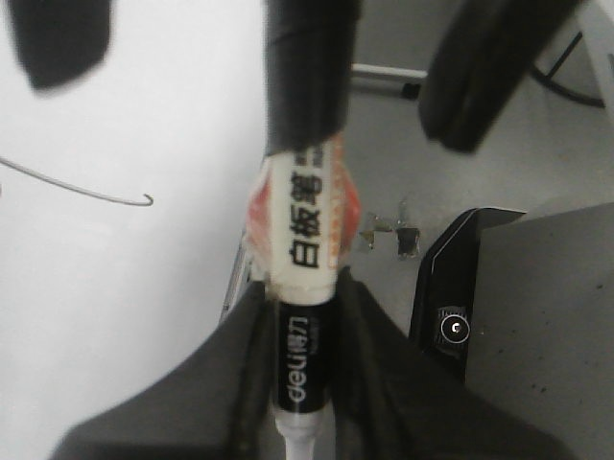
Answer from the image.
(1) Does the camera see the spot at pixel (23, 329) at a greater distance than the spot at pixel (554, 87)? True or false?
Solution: false
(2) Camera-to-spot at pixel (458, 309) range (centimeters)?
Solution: ~87.6 cm
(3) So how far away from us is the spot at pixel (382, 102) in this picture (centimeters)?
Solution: ~122.3 cm
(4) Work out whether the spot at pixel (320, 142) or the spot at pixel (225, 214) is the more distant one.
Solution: the spot at pixel (225, 214)
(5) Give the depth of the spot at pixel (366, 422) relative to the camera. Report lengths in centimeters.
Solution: ~7.9 cm
